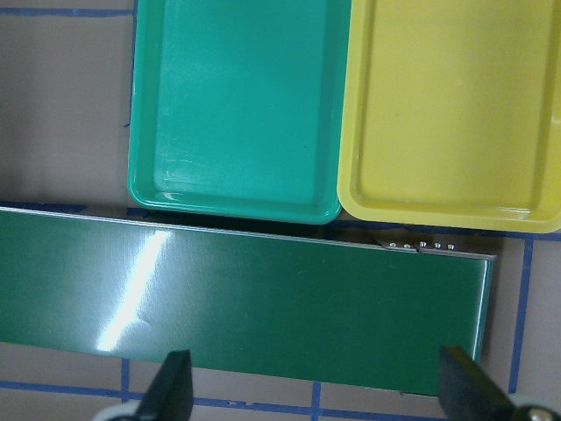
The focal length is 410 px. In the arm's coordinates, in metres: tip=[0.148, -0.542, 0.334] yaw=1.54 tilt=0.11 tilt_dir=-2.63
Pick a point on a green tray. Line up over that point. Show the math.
Green tray: at (238, 89)
Going straight down, the gripper lands at: (310, 262)
Gap right in the image ≈ -0.079 m
Gap up in the image ≈ 0.198 m
Image right, in the arm's axes = (cos(yaw), sin(yaw)) = (cos(1.54), sin(1.54)) = (0.031, 1.000)
Image up, in the arm's axes = (-sin(yaw), cos(yaw)) = (-1.000, 0.031)
Move = gap right × image right + gap up × image up = -0.079 × (0.031, 1.000) + 0.198 × (-1.000, 0.031) = (-0.200, -0.073) m
Goal = tip + move = (0.148, -0.542) + (-0.200, -0.073) = (-0.052, -0.615) m
Distance to move = √((-0.200)² + (-0.073)²) = 0.213 m
Lined up before moving (within 0.02 m)? 0.213 ≥ 0.02, so no
